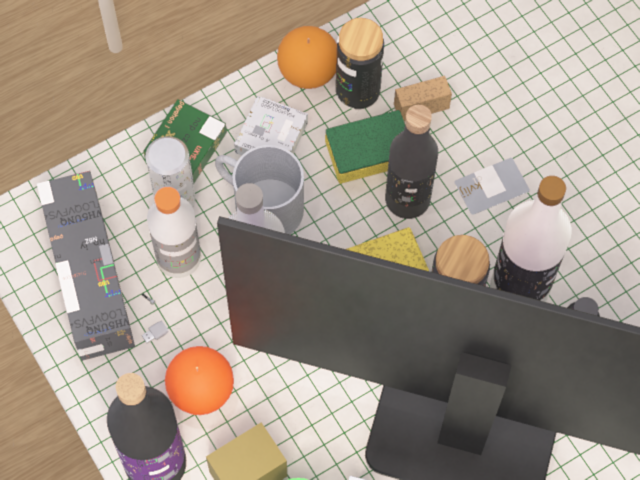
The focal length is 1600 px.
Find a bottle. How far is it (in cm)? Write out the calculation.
Position in the image: (534, 243)
Opposite edges: (506, 226), (567, 244)
Apparent span = √((567 - 506)² + (244 - 226)²) = 64 px
Physical span ≈ 7.3 cm
Distance = focal length · physical span / apparent span = 1600 · 7.3 / 64 = 182.5 cm
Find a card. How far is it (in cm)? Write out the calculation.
Position in the image: (491, 186)
Opposite edges: (463, 198), (520, 174)
Apparent span = √((520 - 463)² + (198 - 174)²) = 62 px
Physical span ≈ 8.4 cm
Distance = focal length · physical span / apparent span = 1600 · 8.4 / 62 = 216.8 cm
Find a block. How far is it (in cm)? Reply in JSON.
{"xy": [248, 458], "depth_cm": 187.4}
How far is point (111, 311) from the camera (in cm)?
194.6
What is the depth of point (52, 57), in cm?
322.0
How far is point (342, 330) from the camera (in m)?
1.755
